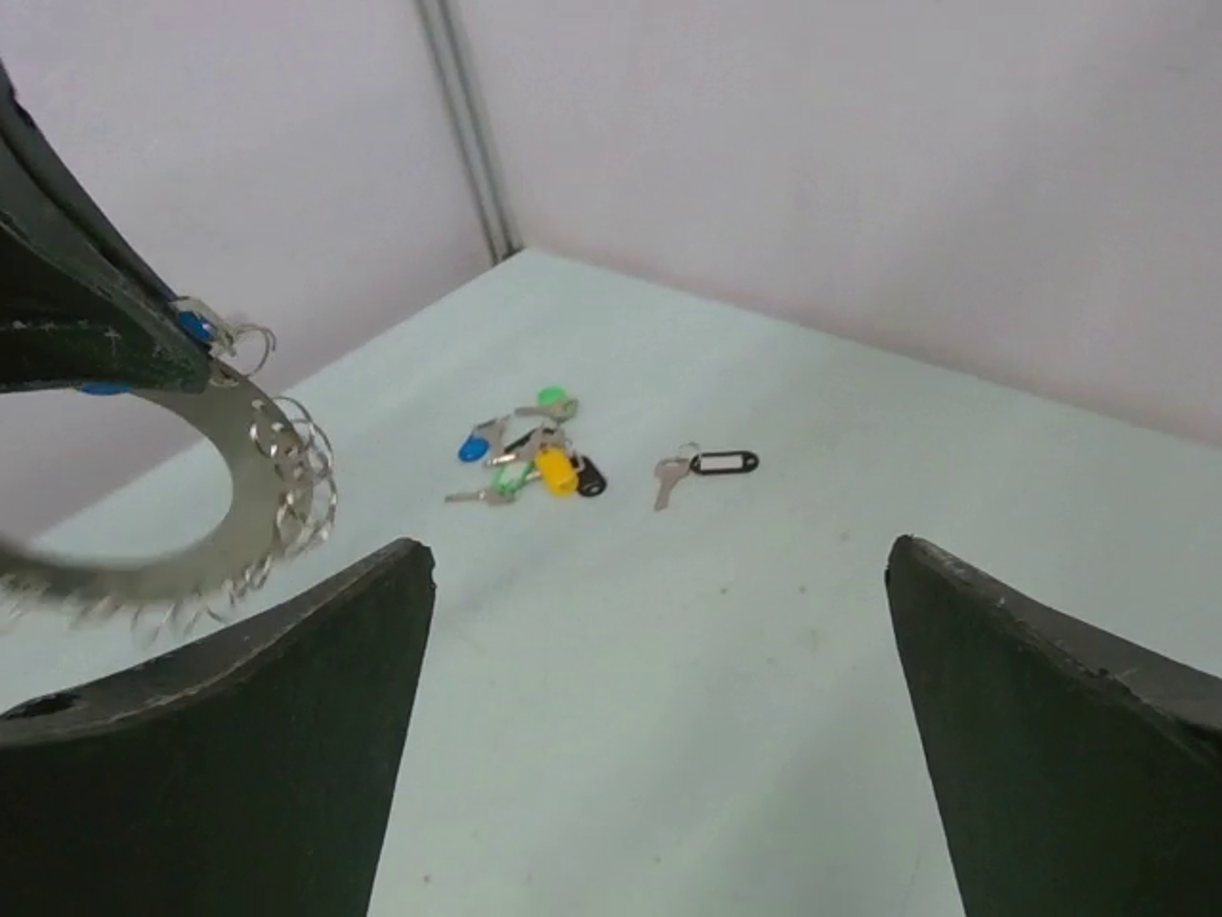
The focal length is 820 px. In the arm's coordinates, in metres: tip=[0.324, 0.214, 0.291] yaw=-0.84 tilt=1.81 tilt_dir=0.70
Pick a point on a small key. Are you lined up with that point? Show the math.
Small key: pixel (671, 472)
Going straight down, the gripper lands: below the picture
Offset right in the picture: about -0.034 m
Offset up in the picture: about 0.356 m
Picture right, in the arm's axes = (cos(yaw), sin(yaw)) = (cos(-0.84), sin(-0.84)) = (0.667, -0.745)
Picture up, in the arm's axes = (-sin(yaw), cos(yaw)) = (0.745, 0.667)
Move = offset right * picture right + offset up * picture up = -0.034 * (0.667, -0.745) + 0.356 * (0.745, 0.667) = (0.243, 0.263) m
Target = tip + move = (0.324, 0.214) + (0.243, 0.263) = (0.567, 0.477) m
Length of the move = sqrt(0.243^2 + 0.263^2) = 0.358 m
Lined up (within 0.02 m)? 0.358 >= 0.02, so no
